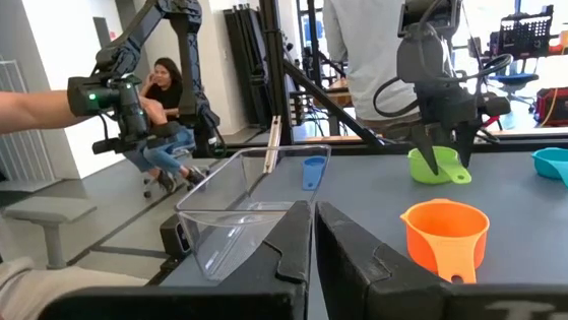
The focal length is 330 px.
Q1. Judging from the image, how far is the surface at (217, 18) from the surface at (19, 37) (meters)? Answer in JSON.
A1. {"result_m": 1.821}

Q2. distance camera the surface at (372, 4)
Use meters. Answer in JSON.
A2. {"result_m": 0.970}

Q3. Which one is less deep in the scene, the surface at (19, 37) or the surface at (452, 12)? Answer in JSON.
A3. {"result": "surface at (452, 12)"}

